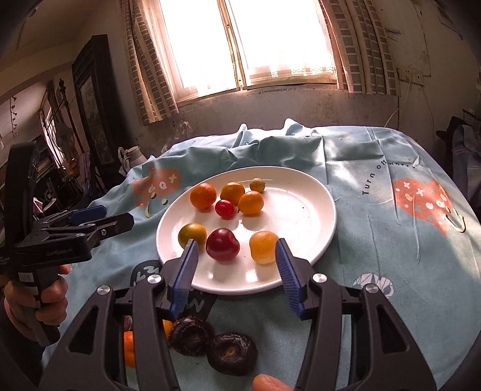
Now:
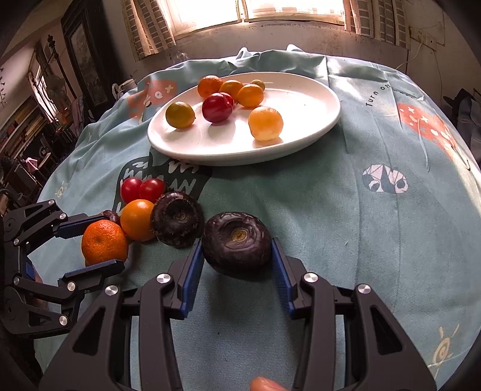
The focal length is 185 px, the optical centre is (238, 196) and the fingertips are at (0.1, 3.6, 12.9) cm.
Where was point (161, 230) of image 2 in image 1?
[180, 348]
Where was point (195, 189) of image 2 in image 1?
[204, 308]
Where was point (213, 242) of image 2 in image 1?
[213, 356]
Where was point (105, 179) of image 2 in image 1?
[118, 275]
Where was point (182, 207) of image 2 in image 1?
[195, 330]
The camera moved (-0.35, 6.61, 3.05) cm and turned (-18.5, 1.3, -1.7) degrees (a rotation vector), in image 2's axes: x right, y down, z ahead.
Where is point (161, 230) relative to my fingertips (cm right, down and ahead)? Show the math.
Match in image 1: (180, 348)
Lens distortion: too large to triangulate
Depth ≈ 12.7 cm
Right of the camera ≈ -5.7 cm
Down from the camera ≈ 2.5 cm
Offset = (right, down, depth) - fingertips = (-5.7, 2.5, 12.7) - (0.1, 3.6, 12.9) = (-5.8, -1.1, -0.2) cm
Is that point where the fingertips would close? no
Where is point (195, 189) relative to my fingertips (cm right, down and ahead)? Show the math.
Match in image 1: (204, 308)
Lens distortion: too large to triangulate
Depth ≈ 16.5 cm
Right of the camera = (x - centre x) · depth / focal length = (195 - 238) · 16.5 / 185 = -3.8 cm
Down from the camera = (y - centre y) · depth / focal length = (189 - 196) · 16.5 / 185 = -0.6 cm
Offset = (right, down, depth) - fingertips = (-3.8, -0.6, 16.5) - (0.1, 3.6, 12.9) = (-3.9, -4.2, 3.6) cm
Is that point where the fingertips would close? no
